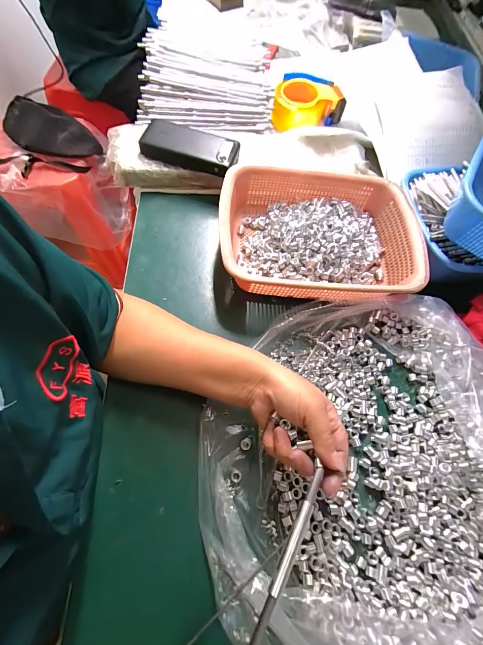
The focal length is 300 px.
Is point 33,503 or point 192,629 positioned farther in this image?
point 192,629

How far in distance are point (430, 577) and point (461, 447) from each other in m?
0.150

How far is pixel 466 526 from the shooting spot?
13.66 inches

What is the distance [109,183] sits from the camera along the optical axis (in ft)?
3.301

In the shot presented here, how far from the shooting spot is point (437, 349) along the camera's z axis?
1.386 ft

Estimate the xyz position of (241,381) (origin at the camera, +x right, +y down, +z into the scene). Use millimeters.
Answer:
(0, 64, 321)

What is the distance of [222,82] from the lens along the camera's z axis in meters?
0.552

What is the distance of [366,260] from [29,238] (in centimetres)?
44.1

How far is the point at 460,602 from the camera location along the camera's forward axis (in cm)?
30.9

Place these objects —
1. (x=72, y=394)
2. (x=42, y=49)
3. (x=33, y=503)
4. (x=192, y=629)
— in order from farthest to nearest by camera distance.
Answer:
1. (x=42, y=49)
2. (x=192, y=629)
3. (x=72, y=394)
4. (x=33, y=503)

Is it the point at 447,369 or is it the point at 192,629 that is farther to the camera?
the point at 447,369

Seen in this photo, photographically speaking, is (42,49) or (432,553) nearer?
(432,553)

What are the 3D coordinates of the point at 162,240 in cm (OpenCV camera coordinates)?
(-12.5, -13.0, 47.3)

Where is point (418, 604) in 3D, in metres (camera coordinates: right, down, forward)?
(0.181, 0.287, 0.304)

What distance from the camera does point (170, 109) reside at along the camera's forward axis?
53.3 centimetres

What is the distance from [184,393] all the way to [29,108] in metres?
0.955

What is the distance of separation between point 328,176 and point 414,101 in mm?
304

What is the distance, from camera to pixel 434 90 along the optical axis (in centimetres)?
59.3

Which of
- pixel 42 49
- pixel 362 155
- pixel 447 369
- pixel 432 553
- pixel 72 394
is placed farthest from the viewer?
pixel 42 49

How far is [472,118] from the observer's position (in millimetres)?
585

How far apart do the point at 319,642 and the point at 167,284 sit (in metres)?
0.438

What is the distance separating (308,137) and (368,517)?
0.609 m

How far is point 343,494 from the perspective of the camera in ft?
1.137
